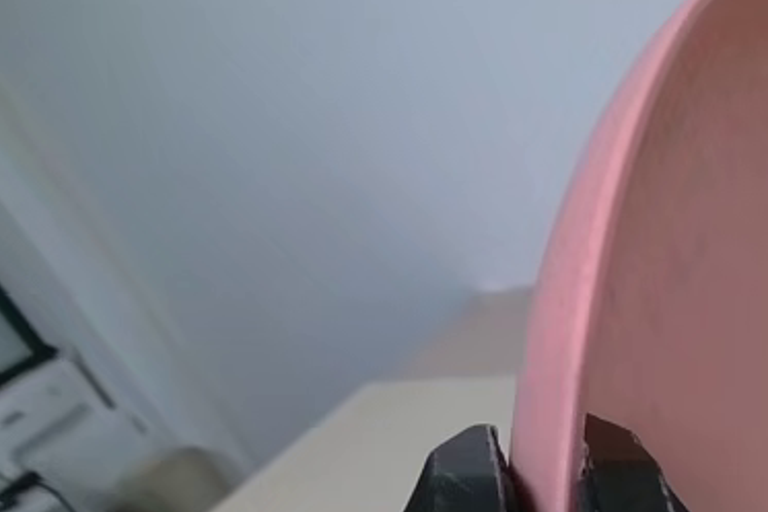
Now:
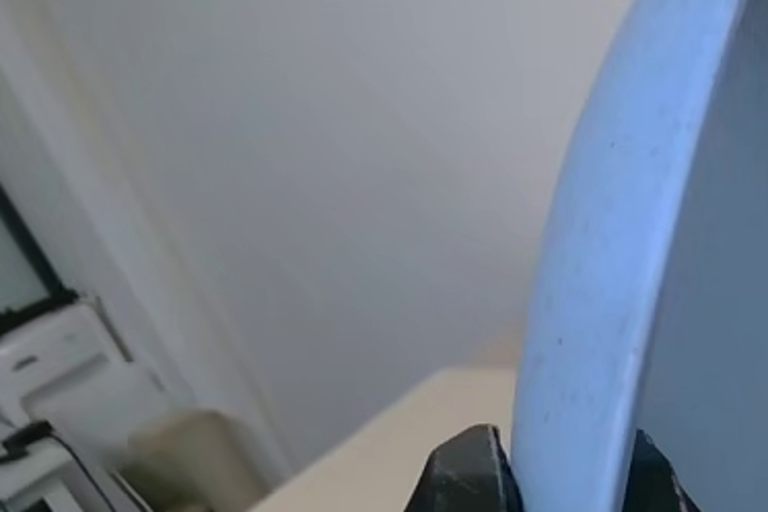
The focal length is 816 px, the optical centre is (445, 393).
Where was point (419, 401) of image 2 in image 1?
[345, 419]
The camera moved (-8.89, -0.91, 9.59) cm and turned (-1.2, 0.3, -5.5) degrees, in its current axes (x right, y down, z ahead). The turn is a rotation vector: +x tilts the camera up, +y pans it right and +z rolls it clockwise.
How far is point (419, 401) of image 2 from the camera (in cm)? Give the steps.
In image 1: (345, 419)
Lens distortion: small
Corrected for the turn = (345, 419) rotated by (1.2, -0.3, 5.5) degrees = (339, 392)
Shift in x = 339 - 419 = -80 px
Pixels from centre = 339 - 445 = -106 px
Depth = (focal length * move right - pixels from centre * move ahead) / shift = (816 * (-8.89) - (-106) * 9.59) / (-80) = (-7254.24 - (-1016.54)) / (-80) = -6237.7 / (-80) = 78.0 cm
